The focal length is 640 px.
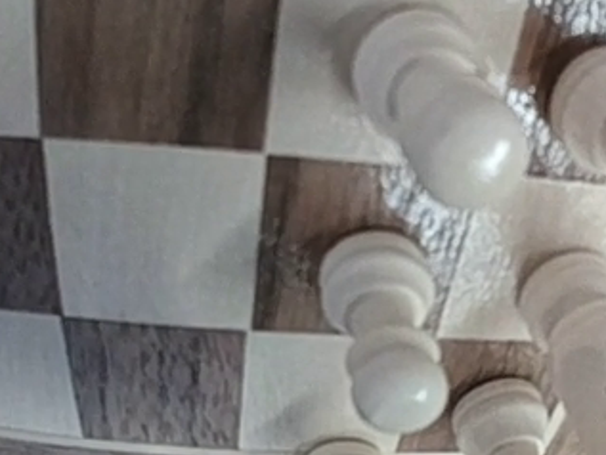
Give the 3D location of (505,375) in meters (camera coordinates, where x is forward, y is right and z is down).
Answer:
(0.108, 0.036, 0.026)

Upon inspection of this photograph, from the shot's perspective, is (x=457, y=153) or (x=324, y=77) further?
(x=324, y=77)

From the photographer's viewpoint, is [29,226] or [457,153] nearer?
[457,153]

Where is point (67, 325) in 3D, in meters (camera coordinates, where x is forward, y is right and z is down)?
(0.097, -0.037, 0.016)

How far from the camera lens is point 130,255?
90 millimetres

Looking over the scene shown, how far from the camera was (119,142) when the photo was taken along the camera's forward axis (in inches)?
3.17

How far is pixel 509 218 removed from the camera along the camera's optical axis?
9.0cm

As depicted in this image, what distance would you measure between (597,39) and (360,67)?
3.2 cm

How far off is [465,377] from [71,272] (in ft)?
0.221

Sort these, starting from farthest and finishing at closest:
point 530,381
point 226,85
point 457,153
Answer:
point 530,381 → point 226,85 → point 457,153

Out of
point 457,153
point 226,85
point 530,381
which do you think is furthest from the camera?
point 530,381

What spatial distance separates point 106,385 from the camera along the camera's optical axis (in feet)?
0.344

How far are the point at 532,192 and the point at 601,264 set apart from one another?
18 millimetres

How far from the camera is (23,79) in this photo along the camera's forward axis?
0.246 feet

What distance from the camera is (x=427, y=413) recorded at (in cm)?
7.2

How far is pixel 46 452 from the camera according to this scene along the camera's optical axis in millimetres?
115

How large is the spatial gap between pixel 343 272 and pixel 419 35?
0.034m

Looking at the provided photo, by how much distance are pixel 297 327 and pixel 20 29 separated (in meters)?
0.059

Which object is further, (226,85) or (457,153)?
(226,85)

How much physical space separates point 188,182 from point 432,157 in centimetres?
3.9

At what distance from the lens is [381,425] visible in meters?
0.074

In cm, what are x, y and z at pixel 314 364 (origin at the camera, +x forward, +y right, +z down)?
(10.4, 0.2, 2.2)

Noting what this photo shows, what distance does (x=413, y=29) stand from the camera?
0.069 meters
